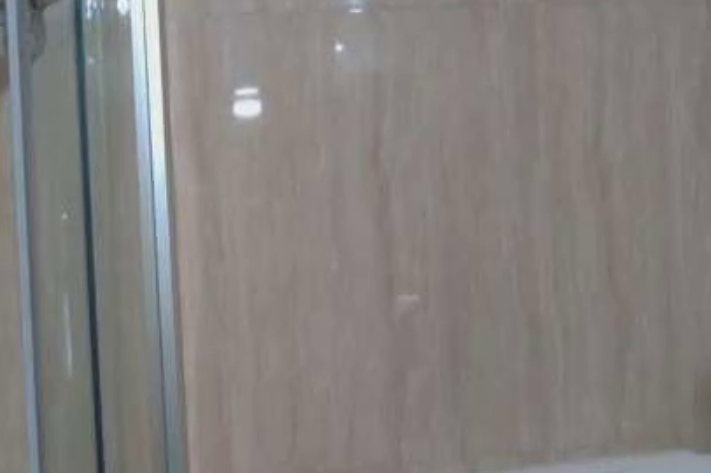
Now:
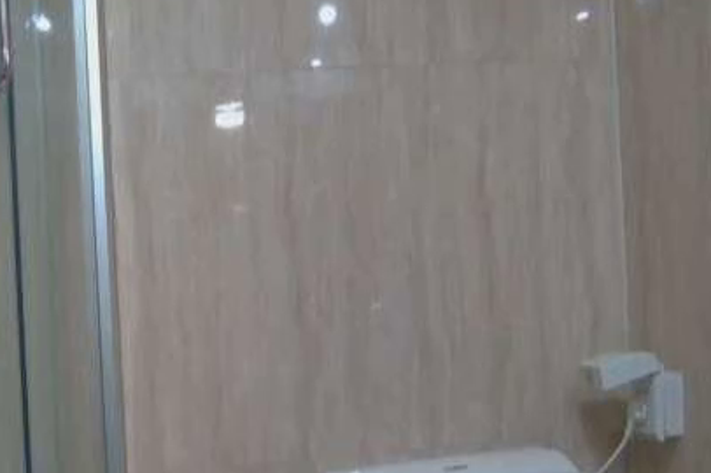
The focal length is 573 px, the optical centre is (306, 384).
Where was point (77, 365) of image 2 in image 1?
[136, 356]
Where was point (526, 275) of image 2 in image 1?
[650, 249]
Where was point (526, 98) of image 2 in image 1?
[647, 42]
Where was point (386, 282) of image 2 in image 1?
[488, 258]
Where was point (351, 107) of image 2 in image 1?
[445, 54]
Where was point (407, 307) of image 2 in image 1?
[513, 287]
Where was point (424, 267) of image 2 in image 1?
[533, 239]
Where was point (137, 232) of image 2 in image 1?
[199, 199]
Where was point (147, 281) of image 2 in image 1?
[212, 257]
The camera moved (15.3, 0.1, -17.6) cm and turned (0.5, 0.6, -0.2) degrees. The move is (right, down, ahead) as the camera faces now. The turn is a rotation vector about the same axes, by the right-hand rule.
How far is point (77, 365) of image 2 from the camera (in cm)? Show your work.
Same point in image 1: (136, 356)
Lens distortion: small
Without the rotation = (136, 356) rotated by (-0.5, -0.6, 0.2) degrees = (130, 360)
Disparity in x = 130 − 77 = 53 px
Pixels from centre = 130 − 306 = -176 px
Depth = (focal length × move right − pixels from centre × move ahead) ÷ disparity = (573 × 15.3 − (-176) × (-17.6)) ÷ 53 = (8766.9 − 3097.6) ÷ 53 = 5669.3 ÷ 53 = 107.0 cm
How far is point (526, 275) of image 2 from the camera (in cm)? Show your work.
Same point in image 1: (650, 249)
Lens distortion: small, but non-square pixels can throw off triangulation
Depth by eye ≈ 124.2 cm
